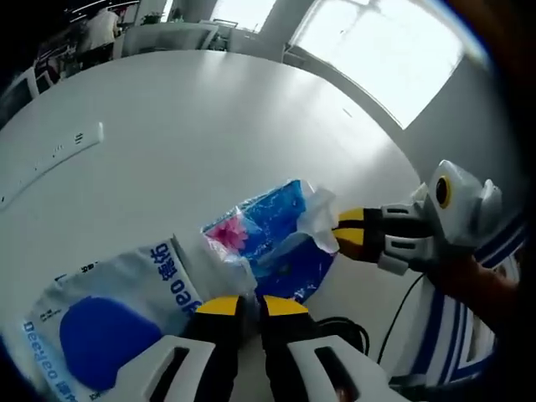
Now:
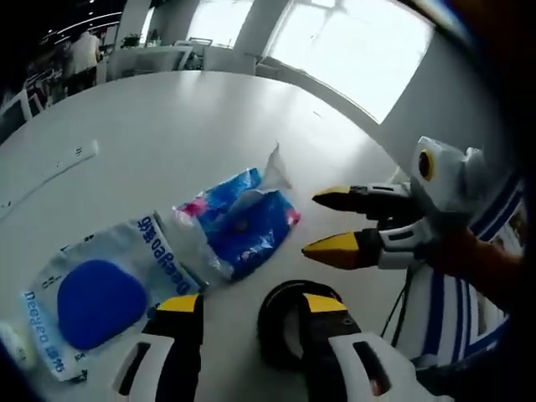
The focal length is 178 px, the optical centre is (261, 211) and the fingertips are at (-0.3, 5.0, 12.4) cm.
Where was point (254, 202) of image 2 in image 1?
[299, 242]
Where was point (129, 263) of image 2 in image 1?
[141, 303]
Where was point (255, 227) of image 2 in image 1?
[299, 269]
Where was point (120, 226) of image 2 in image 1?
[127, 255]
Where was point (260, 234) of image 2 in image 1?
[305, 277]
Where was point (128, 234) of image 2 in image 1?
[138, 265]
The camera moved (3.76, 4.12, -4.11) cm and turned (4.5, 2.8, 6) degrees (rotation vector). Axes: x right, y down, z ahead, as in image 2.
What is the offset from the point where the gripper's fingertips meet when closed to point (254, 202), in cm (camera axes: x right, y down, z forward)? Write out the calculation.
Same point in image 1: (299, 242)
Lens distortion: small
Corrected for the turn = (299, 242) rotated by (-4.5, -2.8, -6) degrees = (294, 252)
Shift in y = 252 - 202 = 50 px
Pixels from centre = 252 - 211 = 41 px
Depth = (focal length * move down - pixels from centre * move ahead) / shift = (178 * 4.12 - 41 * (-4.11)) / 50 = (733.36 - (-168.51)) / 50 = 901.87 / 50 = 18.0 cm
Right of the camera = (x - centre x) * depth / focal length = (254 - 261) * 18.0 / 178 = -0.7 cm
Down from the camera = (y - centre y) * depth / focal length = (202 - 211) * 18.0 / 178 = -0.9 cm
From the fingertips = (right, down, depth) - fingertips = (-0.7, -0.9, 18.0) - (-0.3, 5.0, 12.4) = (-0.4, -5.9, 5.6) cm
If I closed now, would that point be between the fingertips? no
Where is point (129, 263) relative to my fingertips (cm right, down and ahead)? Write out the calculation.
Same point in image 1: (141, 303)
Lens distortion: too large to triangulate
Depth ≈ 13.8 cm
Right of the camera ≈ -13.3 cm
Down from the camera ≈ 5.2 cm
From the fingertips = (right, down, depth) - fingertips = (-13.3, 5.2, 13.8) - (-0.3, 5.0, 12.4) = (-13.0, 0.2, 1.4) cm
If I closed now, would that point be between the fingertips? no
